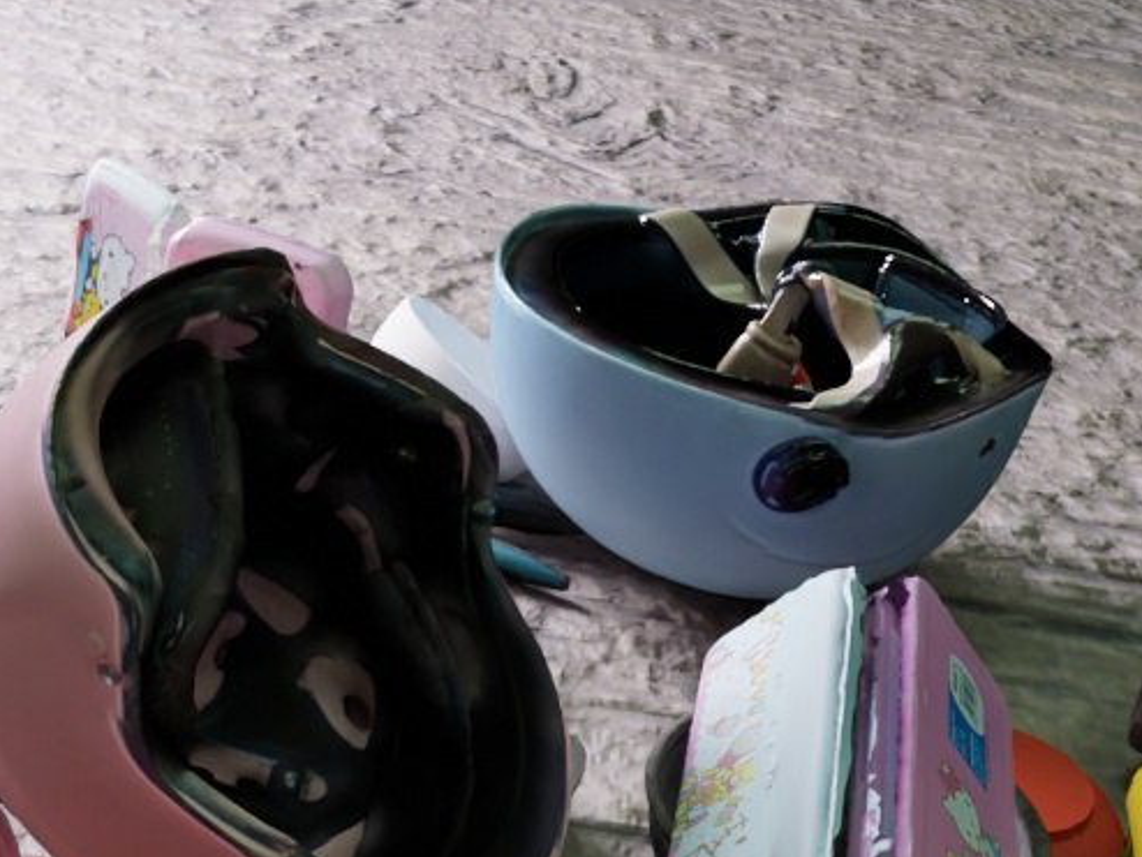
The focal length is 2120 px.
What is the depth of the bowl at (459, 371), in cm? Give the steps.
Edges: (383, 319), (525, 470)
Real size ≈ 10.5 cm
Size in the image = √((525 − 383)² + (470 − 319)²) = 207 px
Distance from the camera = focal length × real size ÷ size in the image = 2120 × 10.5 ÷ 207 = 107.5 cm
